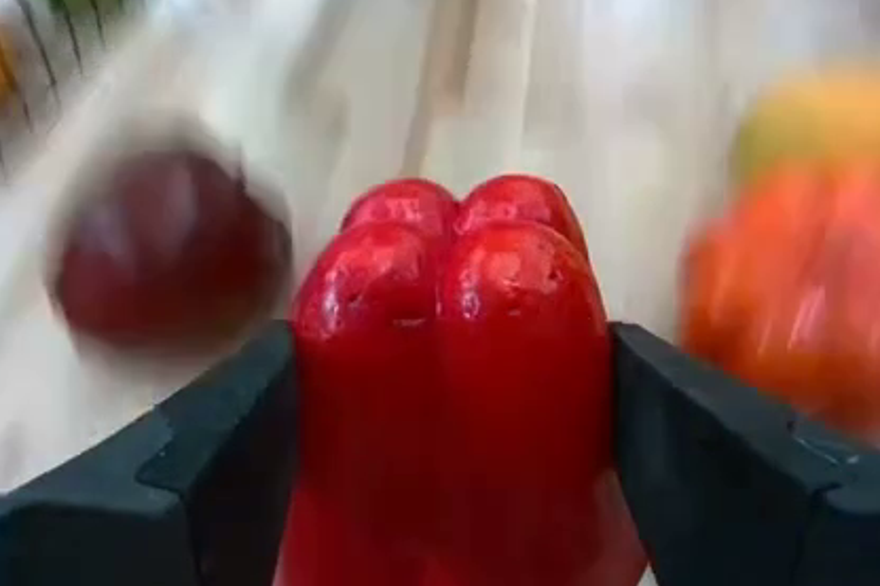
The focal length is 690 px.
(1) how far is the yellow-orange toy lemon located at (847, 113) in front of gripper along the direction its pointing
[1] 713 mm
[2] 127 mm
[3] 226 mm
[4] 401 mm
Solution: 2
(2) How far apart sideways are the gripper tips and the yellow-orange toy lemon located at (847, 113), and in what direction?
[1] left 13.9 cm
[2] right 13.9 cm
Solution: 2
